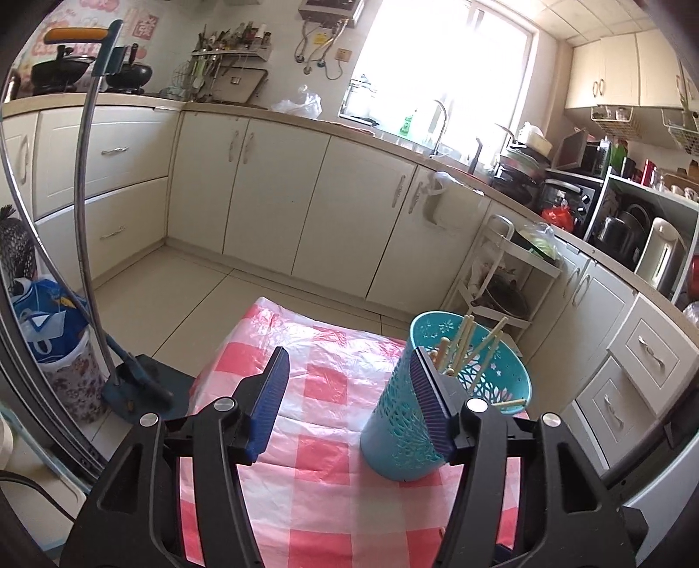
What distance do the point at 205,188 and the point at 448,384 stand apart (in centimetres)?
131.4

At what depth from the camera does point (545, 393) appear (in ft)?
2.682

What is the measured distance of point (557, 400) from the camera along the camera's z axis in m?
0.733

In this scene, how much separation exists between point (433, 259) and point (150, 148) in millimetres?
1378

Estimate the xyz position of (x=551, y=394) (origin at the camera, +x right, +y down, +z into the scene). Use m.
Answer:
(0.813, 0.440, 0.779)

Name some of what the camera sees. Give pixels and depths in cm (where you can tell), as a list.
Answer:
- stove [54,90]
- teal holder [393,420]: 21.1 cm

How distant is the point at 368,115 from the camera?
4.648 feet

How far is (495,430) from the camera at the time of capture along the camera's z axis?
6.1 cm

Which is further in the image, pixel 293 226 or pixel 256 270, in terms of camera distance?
pixel 256 270

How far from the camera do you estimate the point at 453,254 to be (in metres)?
1.157

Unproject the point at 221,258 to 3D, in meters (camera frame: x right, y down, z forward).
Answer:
(-0.637, -0.134, 1.254)

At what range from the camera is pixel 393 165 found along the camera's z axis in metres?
1.011

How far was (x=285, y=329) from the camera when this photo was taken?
0.395m

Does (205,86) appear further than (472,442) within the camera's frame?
Yes

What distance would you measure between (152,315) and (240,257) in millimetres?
534

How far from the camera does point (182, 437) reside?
6.2cm

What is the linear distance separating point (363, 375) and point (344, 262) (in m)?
0.889
